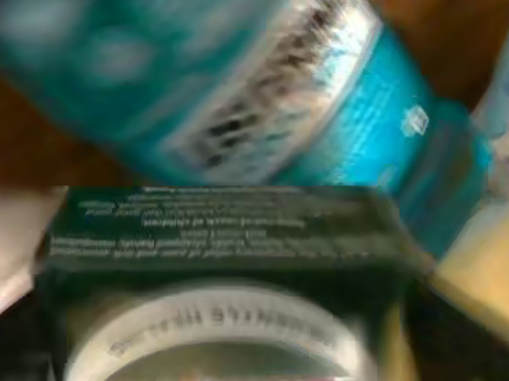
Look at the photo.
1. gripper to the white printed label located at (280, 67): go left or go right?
Pretty sure it's right.
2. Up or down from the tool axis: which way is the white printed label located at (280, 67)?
Move up.
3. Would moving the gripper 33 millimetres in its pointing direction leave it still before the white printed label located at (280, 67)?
No.
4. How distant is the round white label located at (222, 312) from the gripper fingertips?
17 millimetres away.
